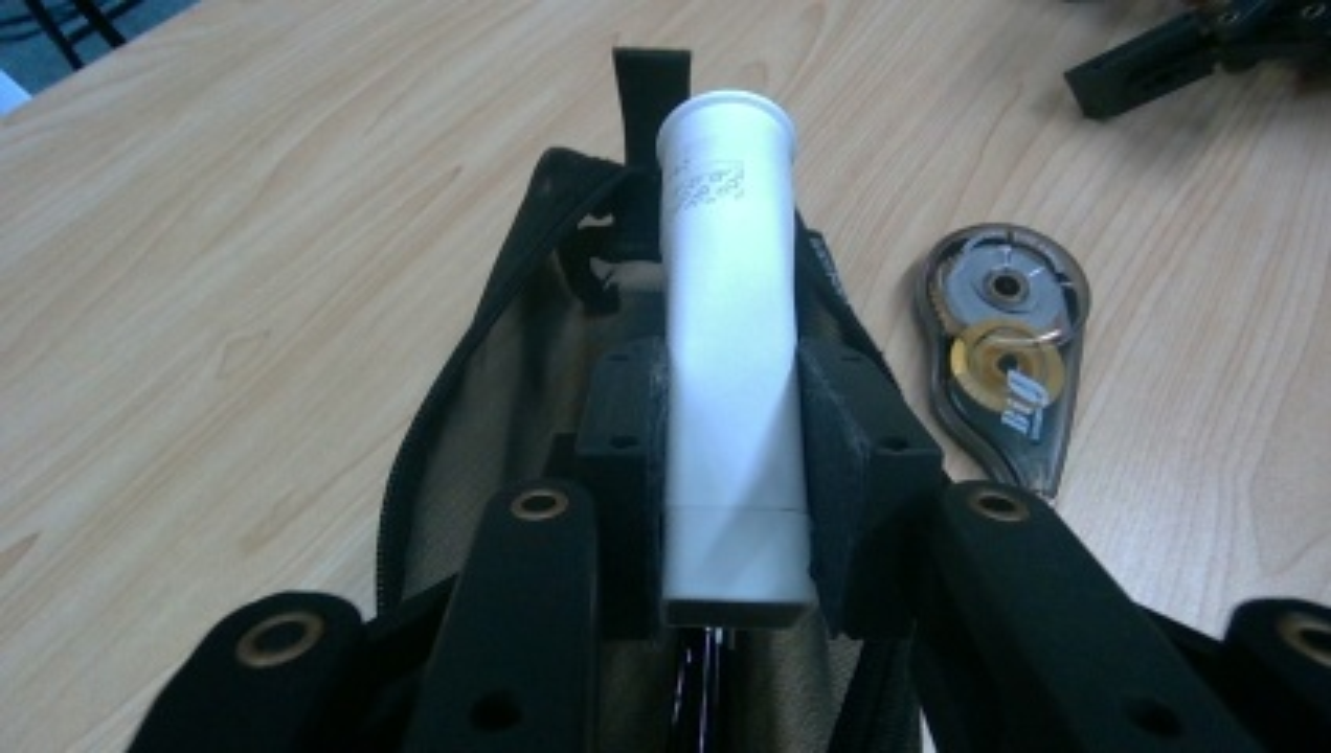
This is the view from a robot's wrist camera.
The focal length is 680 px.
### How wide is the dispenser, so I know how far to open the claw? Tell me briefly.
The dispenser has a width of 1.6 inches.

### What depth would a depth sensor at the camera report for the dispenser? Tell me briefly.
The z-distance from the camera to the dispenser is 7.7 inches.

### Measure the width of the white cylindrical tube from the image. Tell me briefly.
The true width of the white cylindrical tube is 0.8 inches.

